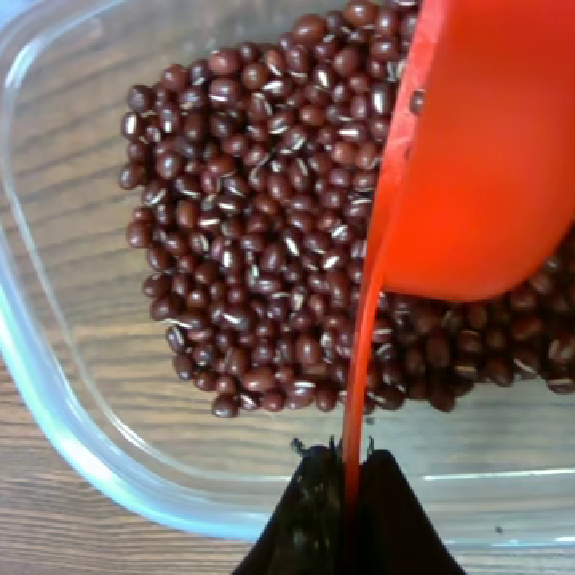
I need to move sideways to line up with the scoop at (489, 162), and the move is 2.3 centimeters right.
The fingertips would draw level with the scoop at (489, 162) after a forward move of 2.2 centimeters.
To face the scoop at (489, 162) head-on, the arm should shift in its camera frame up.
